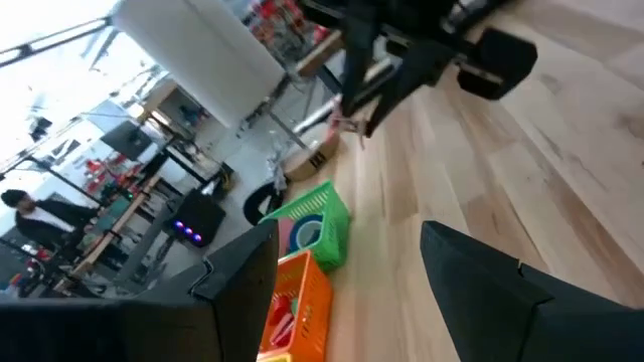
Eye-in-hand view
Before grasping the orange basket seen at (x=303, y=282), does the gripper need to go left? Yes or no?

yes

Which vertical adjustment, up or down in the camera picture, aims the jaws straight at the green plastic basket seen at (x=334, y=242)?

down

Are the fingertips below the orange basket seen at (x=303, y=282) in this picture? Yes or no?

no

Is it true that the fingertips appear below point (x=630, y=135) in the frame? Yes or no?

yes

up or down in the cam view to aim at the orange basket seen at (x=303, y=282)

down

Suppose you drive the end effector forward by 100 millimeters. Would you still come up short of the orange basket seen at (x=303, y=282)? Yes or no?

yes

